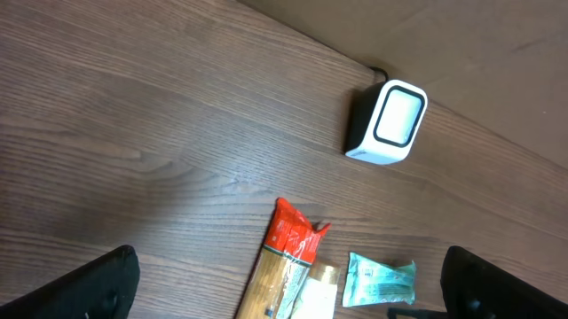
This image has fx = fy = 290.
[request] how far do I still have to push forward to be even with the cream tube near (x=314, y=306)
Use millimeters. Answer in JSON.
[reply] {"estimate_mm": 201}
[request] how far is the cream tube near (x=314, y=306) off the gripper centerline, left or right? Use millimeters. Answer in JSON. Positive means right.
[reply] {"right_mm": 42}
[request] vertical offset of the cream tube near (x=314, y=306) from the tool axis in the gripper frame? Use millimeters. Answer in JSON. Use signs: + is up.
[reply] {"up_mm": -288}
